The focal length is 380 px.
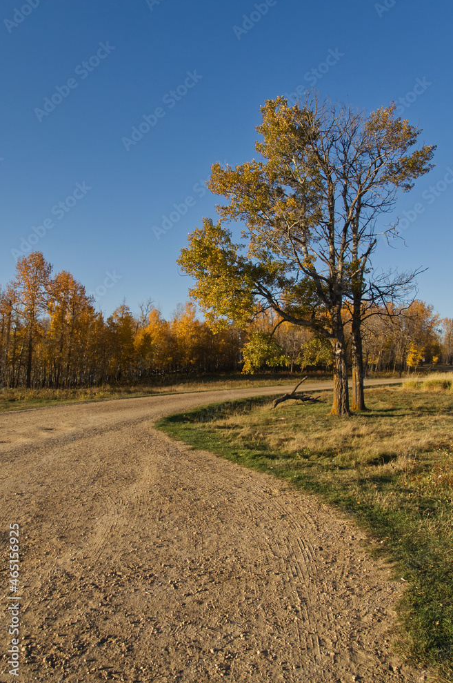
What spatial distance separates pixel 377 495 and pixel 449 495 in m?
1.20

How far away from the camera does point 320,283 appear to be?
1499 centimetres

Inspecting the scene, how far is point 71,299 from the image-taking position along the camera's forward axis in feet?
112

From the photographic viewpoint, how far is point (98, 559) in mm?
4272

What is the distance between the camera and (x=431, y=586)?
12.0ft

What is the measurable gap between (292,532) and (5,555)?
11.4 feet

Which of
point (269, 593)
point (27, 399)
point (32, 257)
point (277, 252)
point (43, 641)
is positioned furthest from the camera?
point (32, 257)

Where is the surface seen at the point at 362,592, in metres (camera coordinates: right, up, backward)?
(1.32, -2.44, -3.66)

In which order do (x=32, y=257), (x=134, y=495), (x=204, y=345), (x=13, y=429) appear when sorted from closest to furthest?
(x=134, y=495) < (x=13, y=429) < (x=32, y=257) < (x=204, y=345)

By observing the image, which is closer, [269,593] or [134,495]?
[269,593]

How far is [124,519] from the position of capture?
17.7 ft

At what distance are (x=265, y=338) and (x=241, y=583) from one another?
11288 millimetres

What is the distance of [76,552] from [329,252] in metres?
14.4

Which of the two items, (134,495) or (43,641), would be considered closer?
(43,641)

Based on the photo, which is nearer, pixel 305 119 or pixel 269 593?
pixel 269 593

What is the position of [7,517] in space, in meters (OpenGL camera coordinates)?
(-3.12, -2.50, -5.36)

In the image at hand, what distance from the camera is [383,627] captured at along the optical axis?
3160 millimetres

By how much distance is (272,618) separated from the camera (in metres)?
3.29

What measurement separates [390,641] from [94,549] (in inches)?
128

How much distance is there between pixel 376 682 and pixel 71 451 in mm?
8308

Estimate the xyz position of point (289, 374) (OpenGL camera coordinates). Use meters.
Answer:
(9.79, -5.11, -58.61)

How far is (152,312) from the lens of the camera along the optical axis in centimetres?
5793

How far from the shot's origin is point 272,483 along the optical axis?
6971mm
